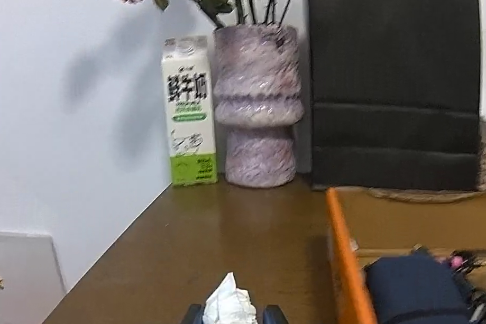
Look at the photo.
Q: narrower than 3.1 cm, the milk carton @ column 186, row 76? Return a boolean.
A: false
Q: How far would I have to move to get from the orange-edged cardboard box @ column 372, row 224 to the black paper bag @ column 395, row 50 in a straight line? (in centimetres)
A: 28.8
Q: How long is the milk carton @ column 186, row 76, as best you can tell? (in centimetres)
A: 23.7
